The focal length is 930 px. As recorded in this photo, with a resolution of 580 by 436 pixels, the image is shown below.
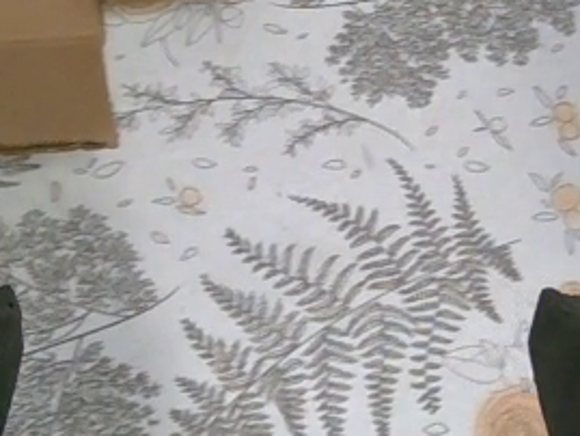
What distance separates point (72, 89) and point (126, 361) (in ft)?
0.32

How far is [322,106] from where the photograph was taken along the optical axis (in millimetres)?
368

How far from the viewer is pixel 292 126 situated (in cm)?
36.4

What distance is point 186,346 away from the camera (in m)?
0.34

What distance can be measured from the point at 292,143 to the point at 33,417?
0.14 metres

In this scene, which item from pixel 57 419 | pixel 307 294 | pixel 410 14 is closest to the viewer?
pixel 57 419

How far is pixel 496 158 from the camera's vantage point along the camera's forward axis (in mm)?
381

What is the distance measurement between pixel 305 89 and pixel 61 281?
0.392 feet

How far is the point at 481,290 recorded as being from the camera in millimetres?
370

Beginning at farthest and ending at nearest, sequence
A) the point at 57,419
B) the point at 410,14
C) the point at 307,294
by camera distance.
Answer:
the point at 410,14
the point at 307,294
the point at 57,419

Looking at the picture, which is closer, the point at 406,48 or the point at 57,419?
the point at 57,419

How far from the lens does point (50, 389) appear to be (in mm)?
329

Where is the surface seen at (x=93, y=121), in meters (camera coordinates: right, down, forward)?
(-0.065, -0.032, 0.308)

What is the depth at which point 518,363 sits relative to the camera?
369mm

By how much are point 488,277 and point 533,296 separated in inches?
0.81

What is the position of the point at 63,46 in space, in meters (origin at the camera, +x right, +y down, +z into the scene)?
(-0.084, -0.064, 0.343)

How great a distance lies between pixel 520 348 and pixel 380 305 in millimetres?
60

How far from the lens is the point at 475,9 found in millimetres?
389

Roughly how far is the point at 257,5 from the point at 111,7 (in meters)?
0.06

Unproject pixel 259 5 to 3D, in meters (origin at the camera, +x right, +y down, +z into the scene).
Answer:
(-0.012, -0.085, 0.369)

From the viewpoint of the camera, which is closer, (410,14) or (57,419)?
(57,419)

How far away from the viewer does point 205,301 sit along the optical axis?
34.6 centimetres

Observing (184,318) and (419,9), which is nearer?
(184,318)
